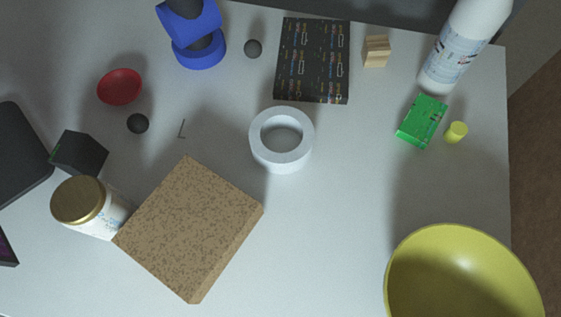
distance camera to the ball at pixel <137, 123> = 585 millimetres.
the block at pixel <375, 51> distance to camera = 625 millimetres.
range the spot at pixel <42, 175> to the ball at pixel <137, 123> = 193 millimetres.
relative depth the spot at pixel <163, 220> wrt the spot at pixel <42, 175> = -93 millimetres.
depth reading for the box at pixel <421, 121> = 587 millimetres.
